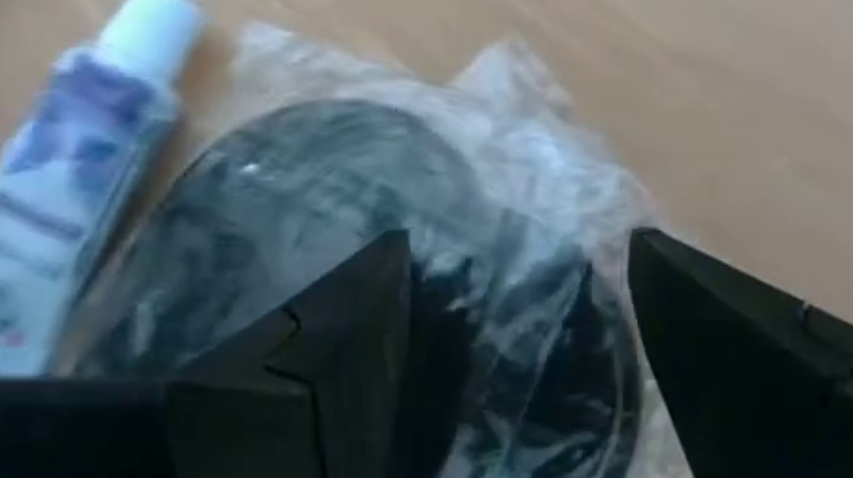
[request] How far are the tips of the gripper jaws from the white cap at <150, 33>? Give it in mm. A rough figure will do. Write numbers in words.
[reply] Ninety-five millimetres.
